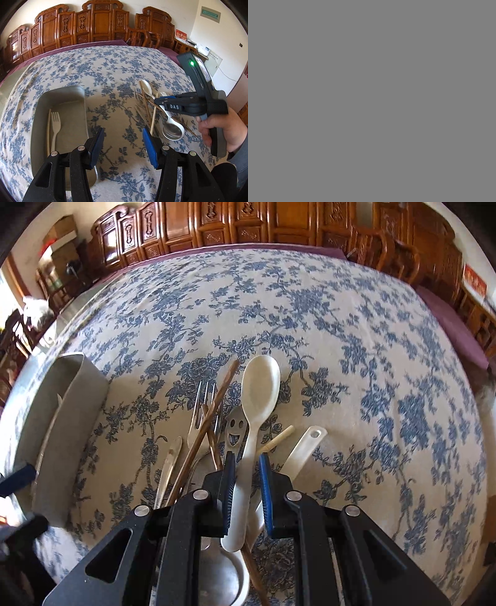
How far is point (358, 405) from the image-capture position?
0.154m

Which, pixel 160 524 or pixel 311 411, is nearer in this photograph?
pixel 160 524

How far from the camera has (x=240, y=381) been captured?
175mm

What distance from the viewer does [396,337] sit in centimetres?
19.4

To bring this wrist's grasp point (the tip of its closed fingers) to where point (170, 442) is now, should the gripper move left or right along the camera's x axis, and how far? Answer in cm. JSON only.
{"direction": "left", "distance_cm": 6.6}

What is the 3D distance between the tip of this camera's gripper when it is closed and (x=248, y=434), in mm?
27

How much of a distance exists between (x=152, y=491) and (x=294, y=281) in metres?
0.353

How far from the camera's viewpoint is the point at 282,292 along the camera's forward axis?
247 mm

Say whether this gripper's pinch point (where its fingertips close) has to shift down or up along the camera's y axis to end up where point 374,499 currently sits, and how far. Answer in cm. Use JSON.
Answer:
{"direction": "down", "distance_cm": 3.4}

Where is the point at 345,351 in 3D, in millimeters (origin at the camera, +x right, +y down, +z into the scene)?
(108, -66, 183)

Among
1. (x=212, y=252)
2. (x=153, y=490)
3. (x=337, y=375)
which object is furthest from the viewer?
(x=212, y=252)

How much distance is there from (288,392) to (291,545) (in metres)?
0.125

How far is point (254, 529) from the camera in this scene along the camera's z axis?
0.109 metres

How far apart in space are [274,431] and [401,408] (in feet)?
0.449

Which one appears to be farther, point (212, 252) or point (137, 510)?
point (212, 252)

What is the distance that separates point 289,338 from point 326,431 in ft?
0.366

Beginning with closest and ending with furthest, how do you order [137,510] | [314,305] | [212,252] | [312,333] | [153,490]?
[137,510] < [153,490] < [312,333] < [314,305] < [212,252]

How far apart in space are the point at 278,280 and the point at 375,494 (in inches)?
12.99

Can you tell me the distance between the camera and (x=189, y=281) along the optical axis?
299mm

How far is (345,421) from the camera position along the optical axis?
0.148 metres

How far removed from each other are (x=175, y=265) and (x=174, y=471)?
51.1 centimetres

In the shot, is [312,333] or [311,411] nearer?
[311,411]

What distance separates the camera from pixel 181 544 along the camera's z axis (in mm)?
49

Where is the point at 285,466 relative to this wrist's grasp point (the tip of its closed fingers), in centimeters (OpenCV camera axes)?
(2.6, 0.2, 0.0)

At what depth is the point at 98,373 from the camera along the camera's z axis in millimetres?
168

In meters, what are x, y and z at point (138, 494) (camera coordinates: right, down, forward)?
(-0.092, 0.071, 0.132)

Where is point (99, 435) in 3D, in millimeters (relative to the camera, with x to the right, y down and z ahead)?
(-161, 26, 161)
